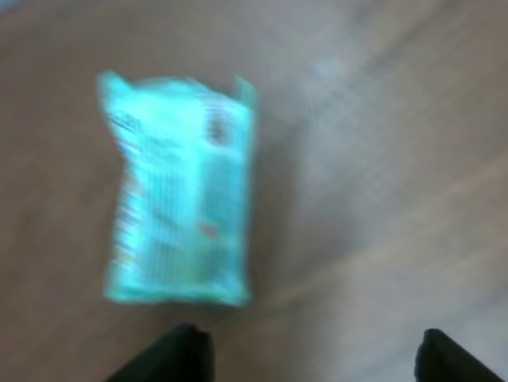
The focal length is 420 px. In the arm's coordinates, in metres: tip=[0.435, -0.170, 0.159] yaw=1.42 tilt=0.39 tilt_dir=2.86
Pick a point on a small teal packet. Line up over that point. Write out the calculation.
Small teal packet: at (181, 126)
Spot straight below the gripper: (295, 235)
Offset right in the image ≈ -0.066 m
Offset up in the image ≈ 0.065 m
Image right, in the arm's axes = (cos(yaw), sin(yaw)) = (cos(1.42), sin(1.42)) = (0.150, 0.989)
Image up, in the arm's axes = (-sin(yaw), cos(yaw)) = (-0.989, 0.150)
Move = offset right × image right + offset up × image up = -0.066 × (0.150, 0.989) + 0.065 × (-0.989, 0.150) = (-0.074, -0.056) m
Target = tip + move = (0.435, -0.170) + (-0.074, -0.056) = (0.361, -0.226) m
Length of the move = √((-0.074)² + (-0.056)²) = 0.093 m
Lined up before the move (within 0.02 m)? 0.093 ≥ 0.02, so no
